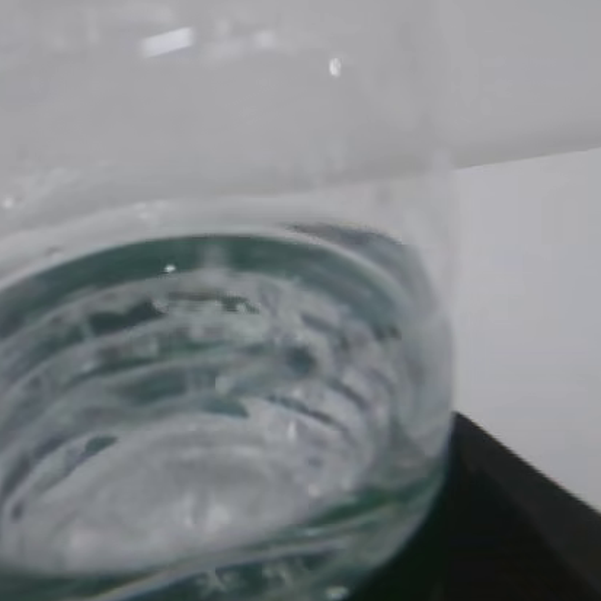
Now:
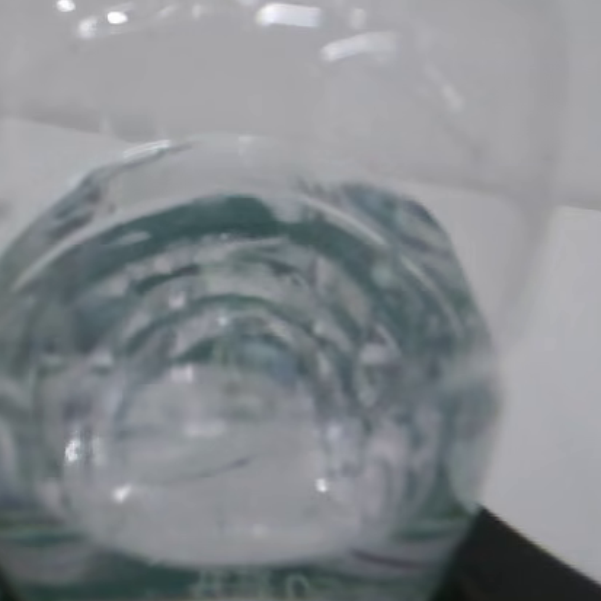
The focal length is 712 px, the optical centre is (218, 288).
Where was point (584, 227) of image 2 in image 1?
[584, 167]
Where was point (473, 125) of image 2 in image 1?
[382, 79]
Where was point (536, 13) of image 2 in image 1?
out of view
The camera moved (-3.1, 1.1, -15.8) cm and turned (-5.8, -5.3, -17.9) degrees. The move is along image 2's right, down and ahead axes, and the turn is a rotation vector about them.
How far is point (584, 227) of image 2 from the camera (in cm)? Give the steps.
Match in image 1: (584, 167)
Lens distortion: small
With the camera's turn undone = (584, 167) rotated by (5.8, 5.3, 17.9) degrees = (710, 222)
Disparity in x = 710 - 584 = 126 px
Pixels from centre = 710 - 218 = 492 px
Depth = (focal length * move right - pixels from centre * move ahead) / disparity = (712 * (-3.1) - 492 * (-15.8)) / 126 = (-2207.2 - (-7773.6)) / 126 = 5566.4 / 126 = 44.2 cm
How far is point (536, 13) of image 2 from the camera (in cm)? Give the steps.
Match in image 1: out of view, so can't triangulate
Depth: about 41.2 cm
